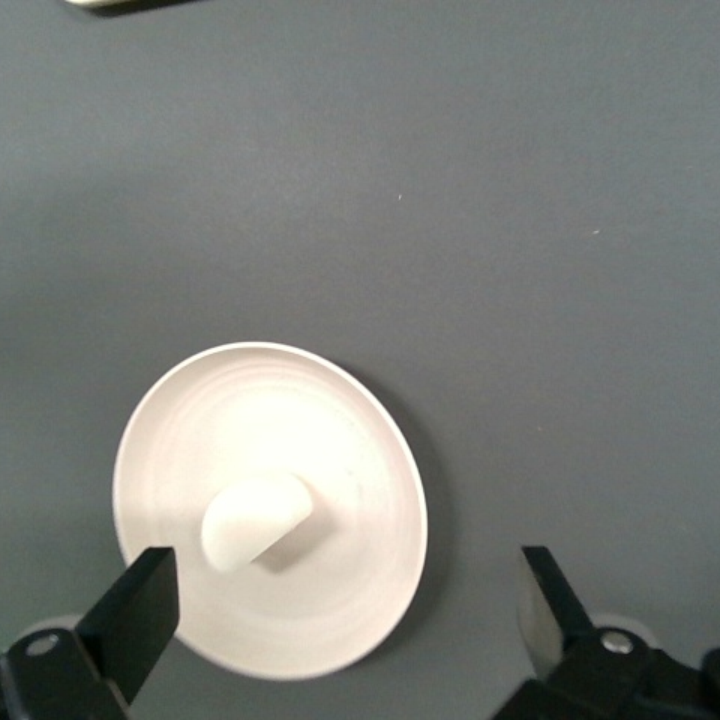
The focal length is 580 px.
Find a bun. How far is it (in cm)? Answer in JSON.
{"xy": [252, 522], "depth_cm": 30.8}
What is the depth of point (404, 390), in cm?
33.7
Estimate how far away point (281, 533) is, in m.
0.311
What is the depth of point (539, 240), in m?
0.313
